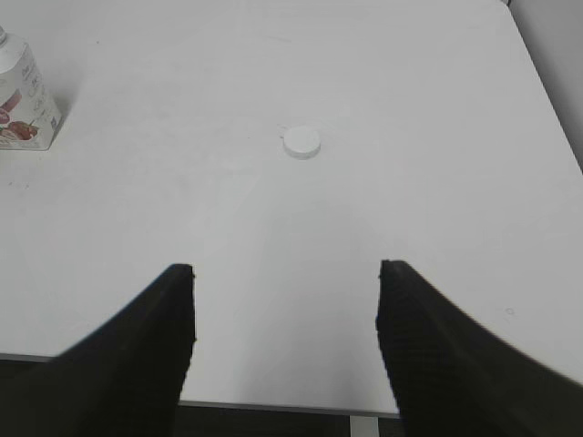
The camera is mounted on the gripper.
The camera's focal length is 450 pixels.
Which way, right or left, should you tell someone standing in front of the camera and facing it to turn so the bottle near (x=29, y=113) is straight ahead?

Right

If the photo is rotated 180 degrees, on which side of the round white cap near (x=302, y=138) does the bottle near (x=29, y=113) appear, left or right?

Right

